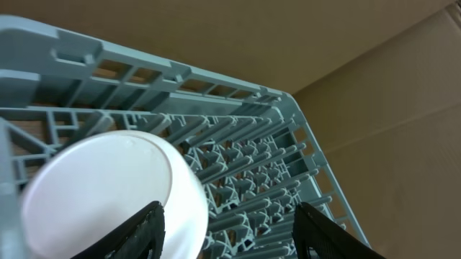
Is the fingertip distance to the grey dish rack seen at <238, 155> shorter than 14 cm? Nope.
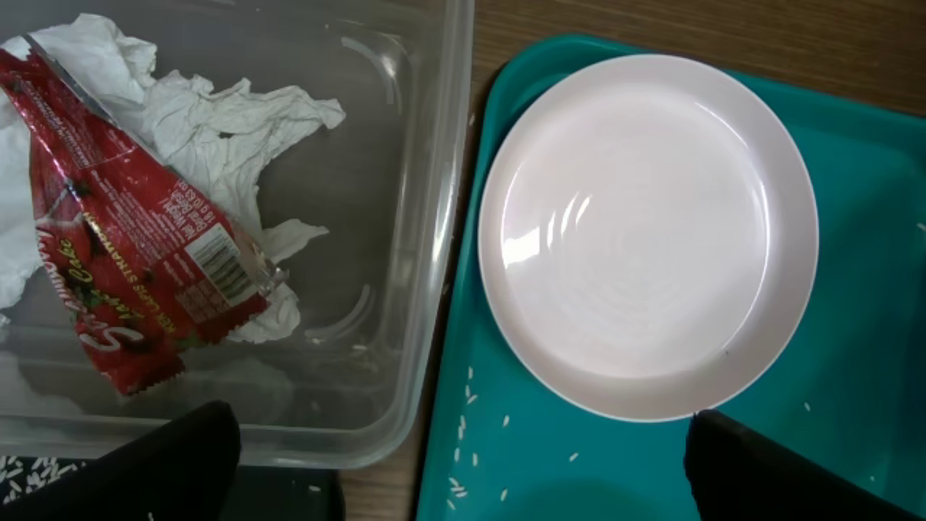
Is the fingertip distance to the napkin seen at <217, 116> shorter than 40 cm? Yep.
